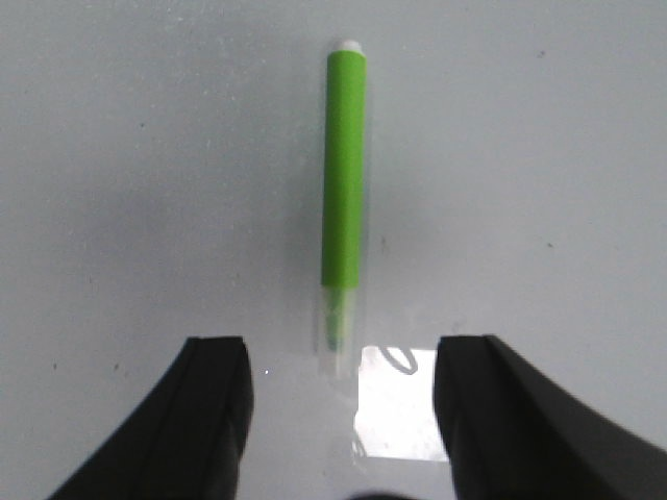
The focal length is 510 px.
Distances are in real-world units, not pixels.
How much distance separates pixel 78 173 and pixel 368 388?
15.3 cm

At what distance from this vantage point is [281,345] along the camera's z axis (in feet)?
0.72

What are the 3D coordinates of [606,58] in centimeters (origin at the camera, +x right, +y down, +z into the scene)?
(11.9, -7.7, 22.3)

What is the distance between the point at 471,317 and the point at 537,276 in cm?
3.3

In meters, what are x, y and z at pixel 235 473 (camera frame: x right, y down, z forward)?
(-0.018, 0.044, 0.096)

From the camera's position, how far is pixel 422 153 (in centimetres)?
22.1

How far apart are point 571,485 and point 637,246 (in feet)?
0.60

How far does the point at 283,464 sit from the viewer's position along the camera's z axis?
0.22m

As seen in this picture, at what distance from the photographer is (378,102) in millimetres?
221

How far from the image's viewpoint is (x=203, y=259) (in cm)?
21.9

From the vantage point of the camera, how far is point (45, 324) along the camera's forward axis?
0.22m

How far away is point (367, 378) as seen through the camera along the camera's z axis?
221mm

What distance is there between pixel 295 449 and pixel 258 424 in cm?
1.9

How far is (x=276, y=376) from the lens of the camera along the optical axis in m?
0.22

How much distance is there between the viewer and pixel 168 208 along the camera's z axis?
0.22 m

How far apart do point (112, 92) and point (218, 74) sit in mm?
45

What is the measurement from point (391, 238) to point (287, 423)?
0.298 feet

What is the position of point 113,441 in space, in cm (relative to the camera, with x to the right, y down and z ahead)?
(-3.4, 3.1, 8.0)
